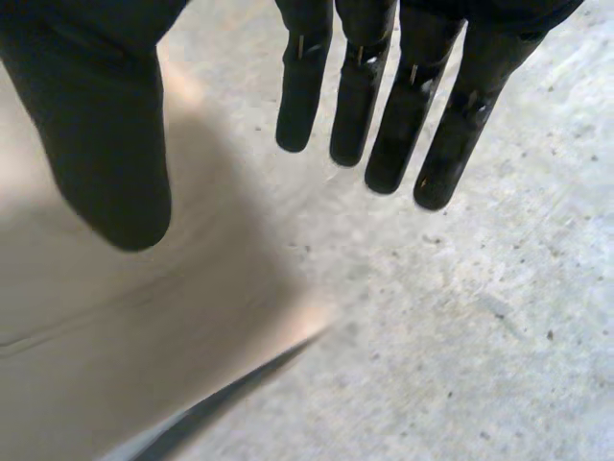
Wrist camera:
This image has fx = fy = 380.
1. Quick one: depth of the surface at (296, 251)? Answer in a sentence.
Measured from the camera, the surface at (296, 251) is 552mm away.
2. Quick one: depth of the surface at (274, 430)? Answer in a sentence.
Measured from the camera, the surface at (274, 430) is 480mm away.
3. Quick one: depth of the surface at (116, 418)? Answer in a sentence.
Measured from the camera, the surface at (116, 418) is 500mm away.
